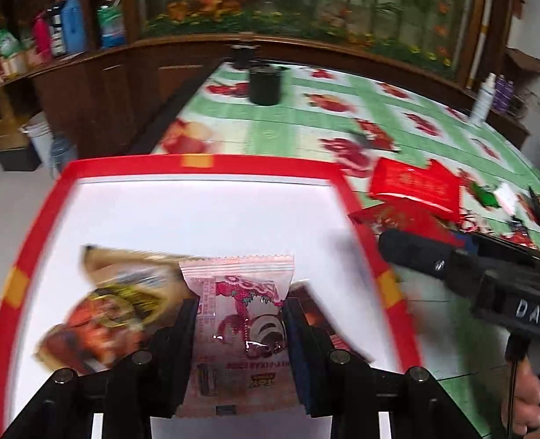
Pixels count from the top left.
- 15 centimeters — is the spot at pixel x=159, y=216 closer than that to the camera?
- no
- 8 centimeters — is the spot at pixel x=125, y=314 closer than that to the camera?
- no
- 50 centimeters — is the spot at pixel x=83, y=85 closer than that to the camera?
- no
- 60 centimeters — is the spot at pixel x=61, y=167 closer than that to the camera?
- no
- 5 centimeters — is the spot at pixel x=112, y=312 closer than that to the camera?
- no
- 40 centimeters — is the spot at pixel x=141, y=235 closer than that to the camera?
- yes
